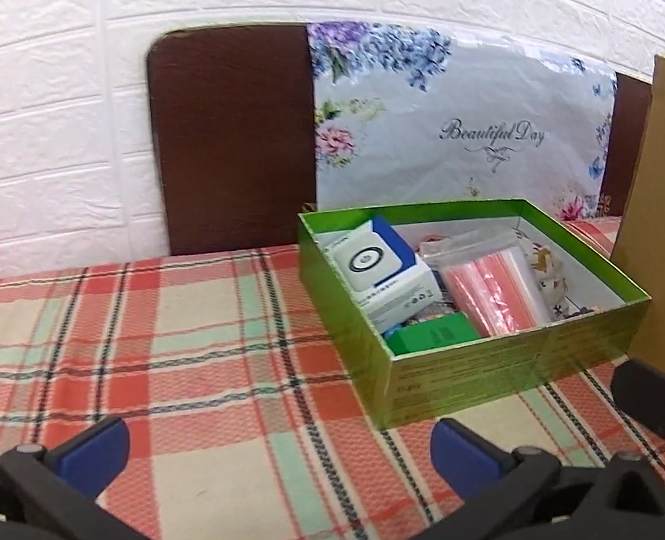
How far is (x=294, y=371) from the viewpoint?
1.118 ft

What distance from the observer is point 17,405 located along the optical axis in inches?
11.11

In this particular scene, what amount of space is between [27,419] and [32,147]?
29.4cm

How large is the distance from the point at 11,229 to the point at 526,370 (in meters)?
0.537

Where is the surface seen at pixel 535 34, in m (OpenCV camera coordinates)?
(0.276, -0.316, 0.518)

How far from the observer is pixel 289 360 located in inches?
13.79

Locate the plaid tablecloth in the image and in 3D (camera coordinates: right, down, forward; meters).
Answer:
[178,348], at (-0.125, 0.063, 0.358)

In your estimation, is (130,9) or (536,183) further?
(536,183)

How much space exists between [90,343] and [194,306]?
0.334ft

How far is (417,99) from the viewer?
0.493m

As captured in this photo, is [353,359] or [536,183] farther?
[536,183]

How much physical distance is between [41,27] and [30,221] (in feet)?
0.725

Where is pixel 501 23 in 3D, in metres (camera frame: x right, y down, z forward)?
(0.219, -0.312, 0.498)

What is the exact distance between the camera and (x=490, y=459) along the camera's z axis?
96 millimetres

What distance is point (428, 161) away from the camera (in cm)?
53.5

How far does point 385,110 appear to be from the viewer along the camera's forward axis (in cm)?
48.8

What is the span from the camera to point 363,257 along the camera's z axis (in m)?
0.397

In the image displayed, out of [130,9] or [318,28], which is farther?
[318,28]
